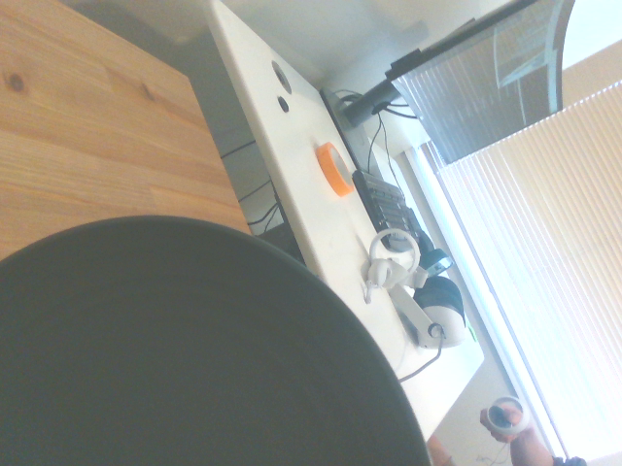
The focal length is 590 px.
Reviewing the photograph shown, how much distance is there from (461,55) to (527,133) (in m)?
1.391

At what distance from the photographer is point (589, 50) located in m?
2.328

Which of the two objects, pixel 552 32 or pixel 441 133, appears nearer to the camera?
pixel 552 32

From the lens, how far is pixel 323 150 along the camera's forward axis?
111.6 cm

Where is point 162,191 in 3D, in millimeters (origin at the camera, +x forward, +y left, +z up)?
(558, 137, 48)

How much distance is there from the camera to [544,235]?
7.809 ft

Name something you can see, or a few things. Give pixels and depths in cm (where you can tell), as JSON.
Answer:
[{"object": "orange tape roll", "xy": [336, 168], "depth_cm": 109.7}, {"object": "white desk", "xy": [291, 145], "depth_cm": 98.2}, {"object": "plate", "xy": [184, 350]}]

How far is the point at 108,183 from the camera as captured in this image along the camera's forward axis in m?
0.483

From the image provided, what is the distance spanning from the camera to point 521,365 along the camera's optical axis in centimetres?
236.7

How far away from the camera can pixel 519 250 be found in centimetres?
241.3

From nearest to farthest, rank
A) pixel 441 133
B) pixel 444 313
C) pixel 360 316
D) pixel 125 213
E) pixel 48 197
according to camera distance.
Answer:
pixel 48 197 < pixel 125 213 < pixel 360 316 < pixel 444 313 < pixel 441 133

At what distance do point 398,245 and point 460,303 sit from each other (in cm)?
22.6

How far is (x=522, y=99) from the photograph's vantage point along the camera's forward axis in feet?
5.622

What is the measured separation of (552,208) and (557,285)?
1.021ft

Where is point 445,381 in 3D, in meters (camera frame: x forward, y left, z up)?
(1.330, -0.311, -0.313)

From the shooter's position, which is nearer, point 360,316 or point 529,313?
point 360,316

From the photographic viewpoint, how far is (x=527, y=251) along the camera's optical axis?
7.883ft

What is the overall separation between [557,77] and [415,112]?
19.72 inches
